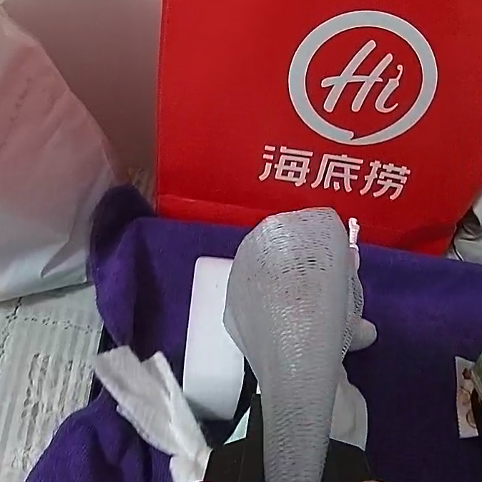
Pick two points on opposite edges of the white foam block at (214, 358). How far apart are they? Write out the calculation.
True span: about 9.0 cm
Edge pixels: (209, 420), (224, 258)
Span in the image = sqrt((224 - 209)^2 + (420 - 258)^2) = 163 px
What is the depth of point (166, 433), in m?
0.196
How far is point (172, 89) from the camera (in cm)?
22.0
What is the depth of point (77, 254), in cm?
25.9
